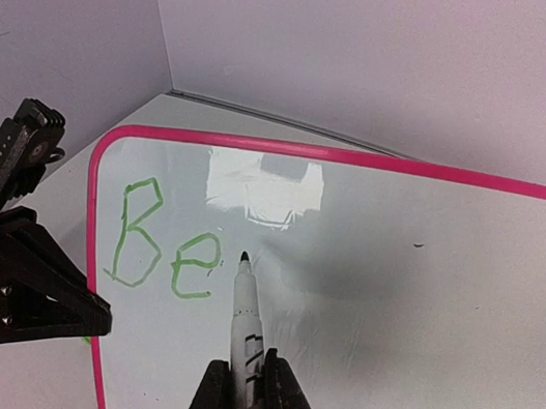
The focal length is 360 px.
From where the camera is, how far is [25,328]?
0.17m

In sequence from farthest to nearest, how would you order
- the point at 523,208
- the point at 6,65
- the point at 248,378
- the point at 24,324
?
the point at 6,65
the point at 24,324
the point at 523,208
the point at 248,378

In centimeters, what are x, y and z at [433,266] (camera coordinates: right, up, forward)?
(7.4, -2.9, 15.3)

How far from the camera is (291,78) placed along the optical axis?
60.7 cm

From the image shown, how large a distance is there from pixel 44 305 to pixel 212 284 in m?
0.11

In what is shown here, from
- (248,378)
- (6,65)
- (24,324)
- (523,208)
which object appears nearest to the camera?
(248,378)

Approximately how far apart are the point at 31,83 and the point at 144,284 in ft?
1.64

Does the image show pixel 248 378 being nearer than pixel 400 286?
Yes

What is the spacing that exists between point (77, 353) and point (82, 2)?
21.94 inches

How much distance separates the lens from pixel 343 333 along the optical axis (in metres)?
0.16

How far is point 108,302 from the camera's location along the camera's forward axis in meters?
0.19

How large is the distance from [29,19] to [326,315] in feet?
1.94

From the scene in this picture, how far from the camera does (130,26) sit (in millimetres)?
608

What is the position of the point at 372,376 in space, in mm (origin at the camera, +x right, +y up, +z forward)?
(51, -87, 163)

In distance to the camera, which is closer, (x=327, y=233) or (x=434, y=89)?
(x=327, y=233)

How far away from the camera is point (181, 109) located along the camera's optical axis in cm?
68.3

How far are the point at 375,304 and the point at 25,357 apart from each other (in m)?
0.39

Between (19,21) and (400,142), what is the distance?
65.6cm

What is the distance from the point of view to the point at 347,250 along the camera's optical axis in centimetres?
16.0

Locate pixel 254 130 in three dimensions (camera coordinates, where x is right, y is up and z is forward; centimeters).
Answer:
(-3.2, 12.9, 61.4)

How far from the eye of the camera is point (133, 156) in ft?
0.56

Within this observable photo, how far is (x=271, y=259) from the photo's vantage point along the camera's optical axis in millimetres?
167

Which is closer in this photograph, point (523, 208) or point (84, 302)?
point (523, 208)
